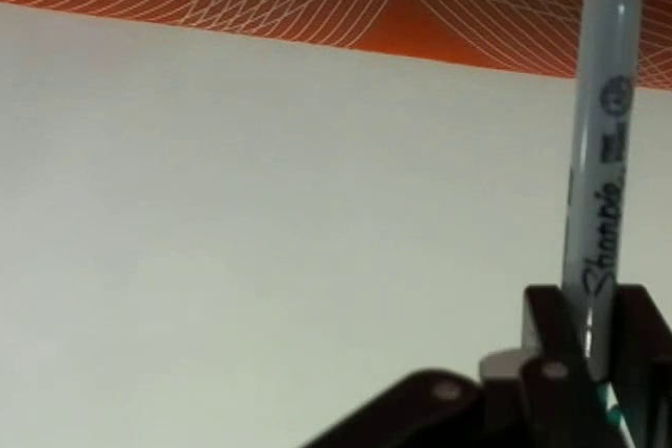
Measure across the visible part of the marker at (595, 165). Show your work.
Real size ≈ 1.1 cm
Endpoints: (571, 163), (625, 168)
Size in the image = √((625 - 571)² + (168 - 163)²) = 54 px
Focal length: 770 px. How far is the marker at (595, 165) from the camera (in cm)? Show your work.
Depth = focal length × real size / size in the image = 770 × 1.1 / 54 = 15.7 cm
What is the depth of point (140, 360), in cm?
91.5
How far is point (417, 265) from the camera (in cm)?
101.2
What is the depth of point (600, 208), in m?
0.153
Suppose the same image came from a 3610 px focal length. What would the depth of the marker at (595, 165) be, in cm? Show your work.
Depth = focal length × real size / size in the image = 3610 × 1.1 / 54 = 73.5 cm
